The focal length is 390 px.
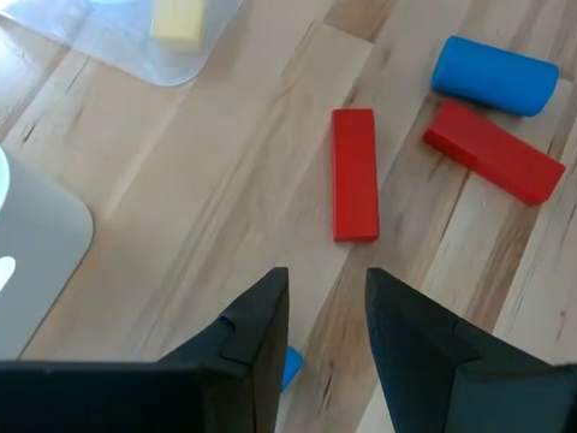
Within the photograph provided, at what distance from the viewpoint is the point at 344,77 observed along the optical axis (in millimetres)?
249

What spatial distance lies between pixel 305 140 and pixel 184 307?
12.2 cm

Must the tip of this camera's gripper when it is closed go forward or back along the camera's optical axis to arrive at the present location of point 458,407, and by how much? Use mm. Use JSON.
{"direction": "back", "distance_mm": 49}

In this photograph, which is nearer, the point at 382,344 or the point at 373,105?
the point at 382,344

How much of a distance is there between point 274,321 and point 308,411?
0.509 ft

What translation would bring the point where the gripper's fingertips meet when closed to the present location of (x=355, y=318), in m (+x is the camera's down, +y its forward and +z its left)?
(0.036, 0.104, -0.024)

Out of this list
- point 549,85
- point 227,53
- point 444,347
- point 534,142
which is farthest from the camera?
point 227,53

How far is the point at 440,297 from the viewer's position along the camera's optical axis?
0.21 meters

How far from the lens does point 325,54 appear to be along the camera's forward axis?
25.3 centimetres

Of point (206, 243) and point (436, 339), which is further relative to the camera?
point (206, 243)

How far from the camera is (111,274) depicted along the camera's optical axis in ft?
0.74

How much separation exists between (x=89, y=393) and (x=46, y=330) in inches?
8.83

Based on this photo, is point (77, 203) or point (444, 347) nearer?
point (444, 347)

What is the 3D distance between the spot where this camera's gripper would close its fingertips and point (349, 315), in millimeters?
112

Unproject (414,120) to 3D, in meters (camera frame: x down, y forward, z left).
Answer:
(-0.059, 0.240, -0.078)

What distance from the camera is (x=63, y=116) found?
0.25m

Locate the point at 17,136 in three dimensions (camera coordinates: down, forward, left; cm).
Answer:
(-5.1, 24.9, 17.2)

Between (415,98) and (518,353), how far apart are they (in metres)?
0.21

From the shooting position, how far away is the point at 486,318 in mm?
210

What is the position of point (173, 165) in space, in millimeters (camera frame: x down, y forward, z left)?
(-31, 240, 70)

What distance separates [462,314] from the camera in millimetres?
211

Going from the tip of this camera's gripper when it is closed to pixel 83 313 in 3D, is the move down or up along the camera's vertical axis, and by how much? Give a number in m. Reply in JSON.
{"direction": "down", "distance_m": 0.035}

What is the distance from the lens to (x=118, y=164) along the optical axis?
0.792 ft

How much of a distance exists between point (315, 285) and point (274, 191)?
0.197ft

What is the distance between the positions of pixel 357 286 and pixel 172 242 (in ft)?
0.36

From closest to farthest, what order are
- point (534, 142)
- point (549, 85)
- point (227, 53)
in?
point (549, 85), point (534, 142), point (227, 53)

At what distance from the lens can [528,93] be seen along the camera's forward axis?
0.21m
